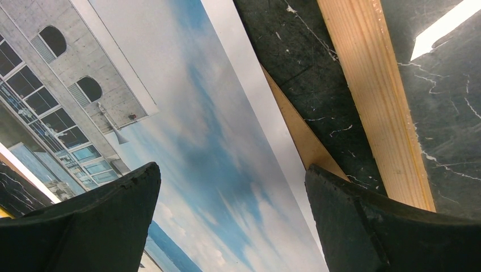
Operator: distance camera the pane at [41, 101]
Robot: 193 mm.
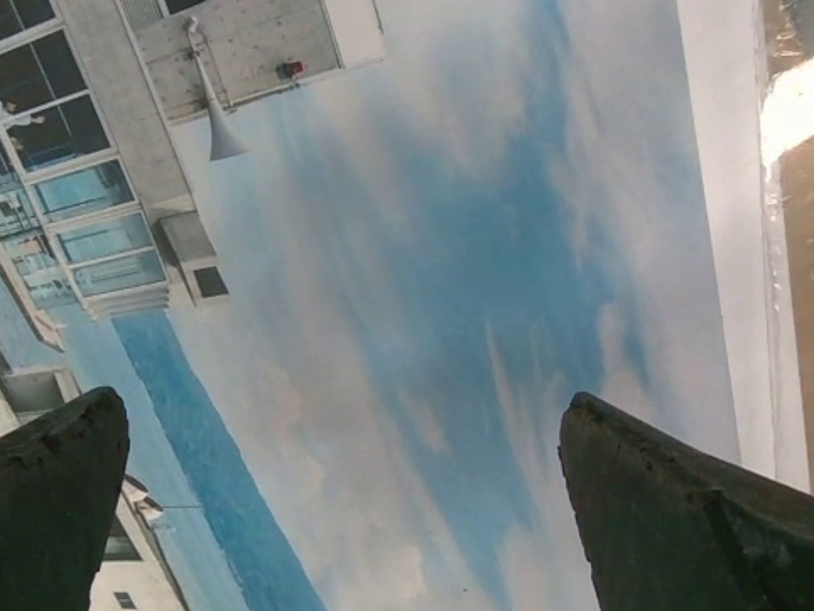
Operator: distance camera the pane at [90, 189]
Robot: 214 mm.
